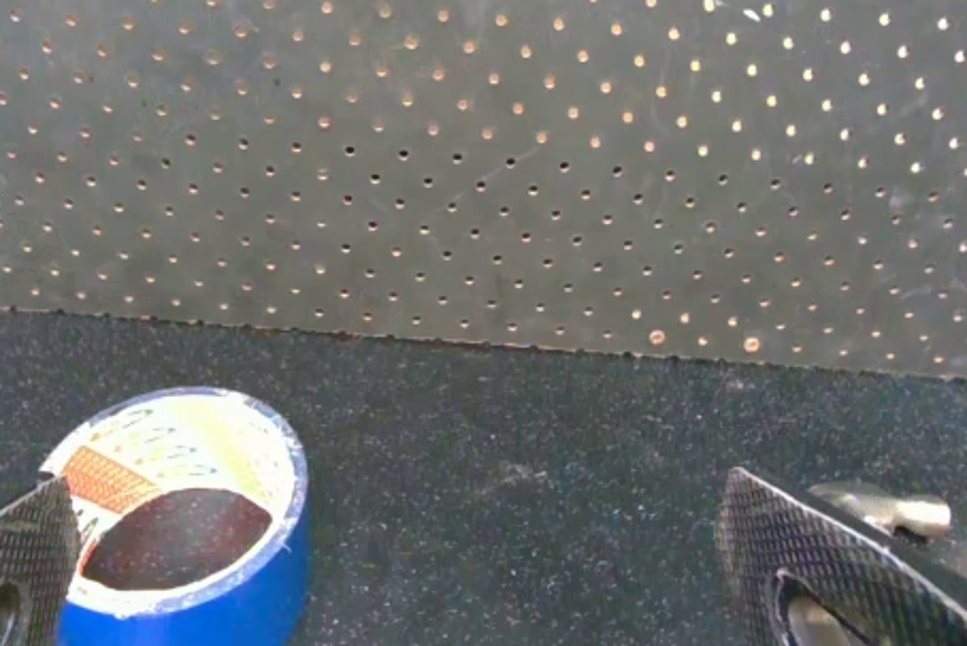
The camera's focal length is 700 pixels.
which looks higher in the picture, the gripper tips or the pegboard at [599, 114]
The pegboard at [599, 114].
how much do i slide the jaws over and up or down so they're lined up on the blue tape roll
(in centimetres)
left: 4.7, down: 10.5
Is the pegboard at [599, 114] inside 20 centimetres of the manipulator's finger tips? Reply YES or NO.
NO.
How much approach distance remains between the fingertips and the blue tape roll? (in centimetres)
5.5
